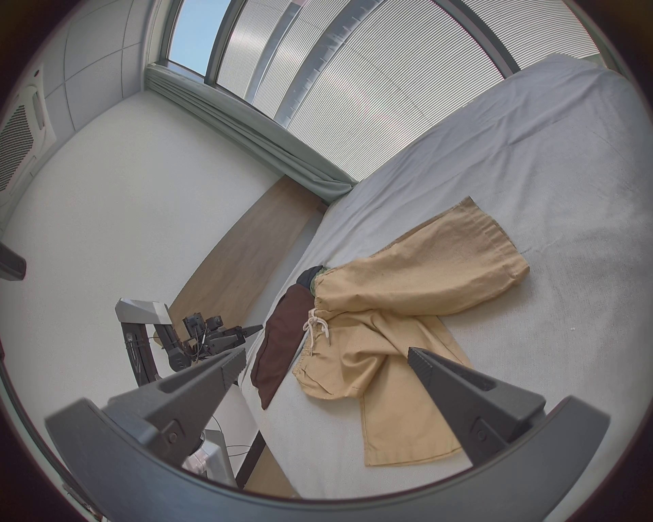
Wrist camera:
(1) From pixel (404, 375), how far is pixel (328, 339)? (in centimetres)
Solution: Roughly 20.9cm in a straight line.
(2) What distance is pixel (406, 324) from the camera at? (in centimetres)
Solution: Close to 25.2cm.
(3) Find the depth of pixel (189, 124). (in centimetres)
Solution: 104.0cm or so.
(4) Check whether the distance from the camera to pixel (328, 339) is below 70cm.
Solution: yes
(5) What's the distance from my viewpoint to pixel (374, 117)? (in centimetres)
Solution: 90.8cm.
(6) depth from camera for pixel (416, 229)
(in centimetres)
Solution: 38.1cm.
